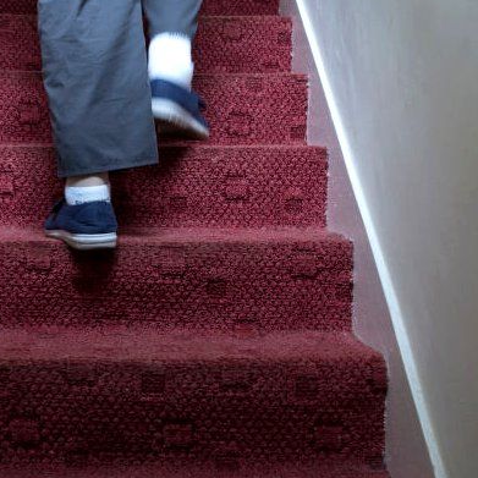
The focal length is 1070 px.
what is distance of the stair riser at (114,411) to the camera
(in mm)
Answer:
1647 millimetres
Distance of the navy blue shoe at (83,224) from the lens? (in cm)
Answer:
177.8 centimetres
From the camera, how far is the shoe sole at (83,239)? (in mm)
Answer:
1775 millimetres
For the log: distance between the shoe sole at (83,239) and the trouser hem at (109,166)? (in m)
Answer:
0.130 metres
